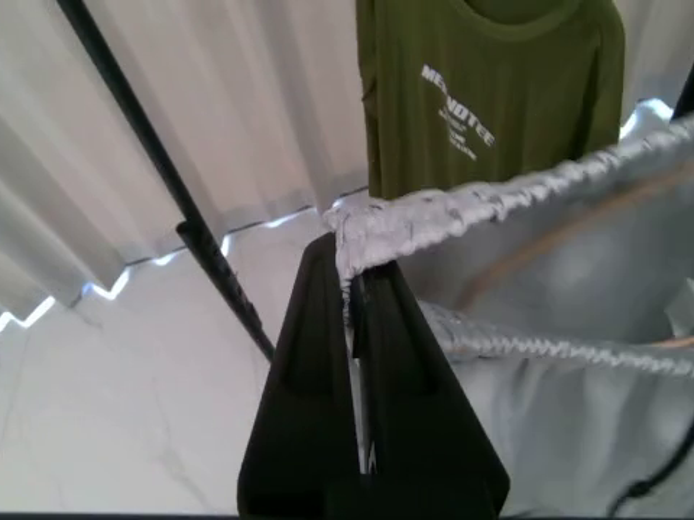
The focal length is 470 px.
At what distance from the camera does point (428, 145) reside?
662mm

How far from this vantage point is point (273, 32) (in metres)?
1.143

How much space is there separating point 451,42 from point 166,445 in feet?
3.828

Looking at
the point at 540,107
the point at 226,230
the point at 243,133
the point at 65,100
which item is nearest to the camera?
the point at 540,107

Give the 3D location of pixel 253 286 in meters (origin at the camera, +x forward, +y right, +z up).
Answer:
(1.489, -0.304, -0.088)

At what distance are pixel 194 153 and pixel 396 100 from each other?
90.8cm

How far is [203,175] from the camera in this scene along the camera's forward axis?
4.757 ft

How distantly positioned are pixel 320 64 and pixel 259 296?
710 mm

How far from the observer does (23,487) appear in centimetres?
117.6

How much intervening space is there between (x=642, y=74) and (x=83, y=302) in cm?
202.5

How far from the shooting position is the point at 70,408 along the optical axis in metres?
1.311

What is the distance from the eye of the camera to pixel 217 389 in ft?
4.208

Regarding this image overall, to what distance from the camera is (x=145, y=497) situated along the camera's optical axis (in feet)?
3.672

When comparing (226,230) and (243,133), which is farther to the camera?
(226,230)

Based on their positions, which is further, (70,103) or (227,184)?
(227,184)

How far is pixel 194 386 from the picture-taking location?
1.300 meters

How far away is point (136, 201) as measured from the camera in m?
1.416

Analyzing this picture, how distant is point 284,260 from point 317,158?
0.350m

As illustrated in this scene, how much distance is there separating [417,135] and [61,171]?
1.096 m

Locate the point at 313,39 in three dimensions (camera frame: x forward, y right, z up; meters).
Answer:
(1.203, -0.090, 0.571)

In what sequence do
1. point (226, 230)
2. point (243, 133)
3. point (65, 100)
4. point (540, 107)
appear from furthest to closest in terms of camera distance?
1. point (226, 230)
2. point (243, 133)
3. point (65, 100)
4. point (540, 107)

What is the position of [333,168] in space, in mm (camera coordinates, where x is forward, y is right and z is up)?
(1540, -48, 300)
